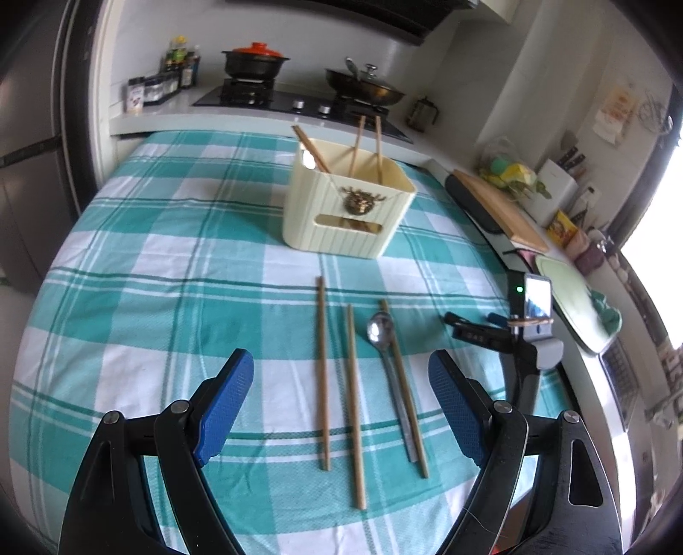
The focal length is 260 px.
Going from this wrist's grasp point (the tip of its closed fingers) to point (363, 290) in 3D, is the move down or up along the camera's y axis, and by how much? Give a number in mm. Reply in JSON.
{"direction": "up", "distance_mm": 24}

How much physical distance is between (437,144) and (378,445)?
1.191m

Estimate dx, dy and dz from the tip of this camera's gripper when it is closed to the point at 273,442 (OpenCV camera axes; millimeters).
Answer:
(-58, 108, 69)

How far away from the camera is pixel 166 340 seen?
225 millimetres

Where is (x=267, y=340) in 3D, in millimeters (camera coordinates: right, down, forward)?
(-76, 61, 267)

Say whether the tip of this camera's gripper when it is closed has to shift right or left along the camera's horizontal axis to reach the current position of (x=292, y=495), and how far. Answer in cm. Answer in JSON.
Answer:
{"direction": "left", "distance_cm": 4.0}

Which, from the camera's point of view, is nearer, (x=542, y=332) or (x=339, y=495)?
(x=339, y=495)

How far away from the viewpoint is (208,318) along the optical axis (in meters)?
0.260

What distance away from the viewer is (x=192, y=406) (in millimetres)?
74

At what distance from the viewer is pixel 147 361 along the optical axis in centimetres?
20.3

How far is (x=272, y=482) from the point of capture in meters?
0.173

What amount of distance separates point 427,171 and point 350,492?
88.8 cm

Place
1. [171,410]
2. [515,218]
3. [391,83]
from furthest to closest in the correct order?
1. [391,83]
2. [515,218]
3. [171,410]

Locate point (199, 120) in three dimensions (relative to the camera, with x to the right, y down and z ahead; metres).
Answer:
(-0.373, -0.434, 0.533)

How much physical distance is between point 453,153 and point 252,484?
4.002 feet

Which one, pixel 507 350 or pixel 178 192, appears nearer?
pixel 507 350

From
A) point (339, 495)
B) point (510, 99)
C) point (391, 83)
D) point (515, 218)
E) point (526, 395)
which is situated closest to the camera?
point (339, 495)

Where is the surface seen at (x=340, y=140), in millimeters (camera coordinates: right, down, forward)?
(3, -413, 687)

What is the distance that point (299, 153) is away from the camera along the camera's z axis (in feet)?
1.032

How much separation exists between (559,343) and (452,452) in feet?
0.623

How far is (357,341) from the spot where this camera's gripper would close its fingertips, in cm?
17.6

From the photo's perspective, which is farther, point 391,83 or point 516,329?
point 391,83

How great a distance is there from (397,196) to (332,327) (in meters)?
0.183

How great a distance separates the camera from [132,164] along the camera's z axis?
1.296 feet

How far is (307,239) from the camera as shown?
35.8 cm

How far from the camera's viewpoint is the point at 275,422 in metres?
0.213

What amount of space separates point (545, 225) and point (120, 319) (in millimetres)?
1222
